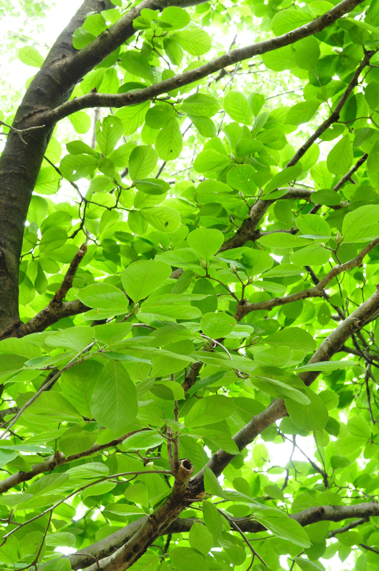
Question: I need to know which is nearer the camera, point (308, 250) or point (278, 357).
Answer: I'd say point (278, 357).

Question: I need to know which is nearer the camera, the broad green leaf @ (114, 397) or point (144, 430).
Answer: I'd say the broad green leaf @ (114, 397).

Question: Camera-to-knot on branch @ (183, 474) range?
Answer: 95.8 centimeters or so.

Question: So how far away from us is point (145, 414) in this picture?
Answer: 97.6 centimeters or so.

